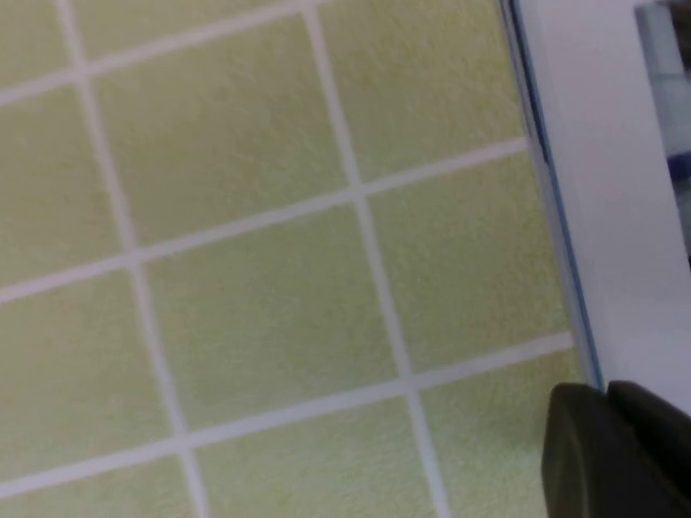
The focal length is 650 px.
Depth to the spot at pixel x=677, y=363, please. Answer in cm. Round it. Estimated at 14 cm.
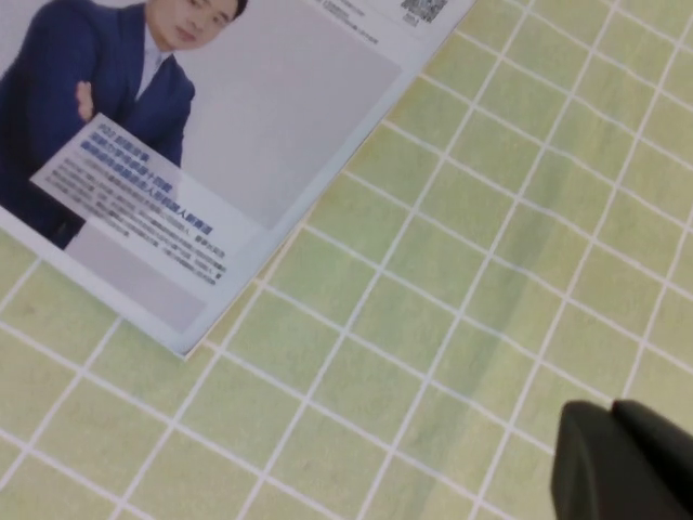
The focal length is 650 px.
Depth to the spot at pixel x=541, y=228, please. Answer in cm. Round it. Estimated at 37 cm.
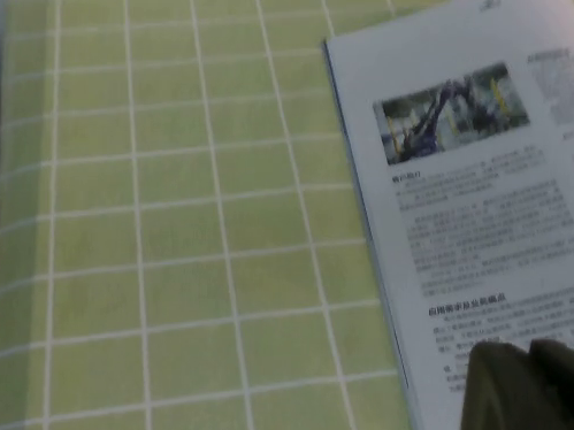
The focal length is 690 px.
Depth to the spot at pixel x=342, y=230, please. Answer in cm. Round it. Estimated at 41 cm.
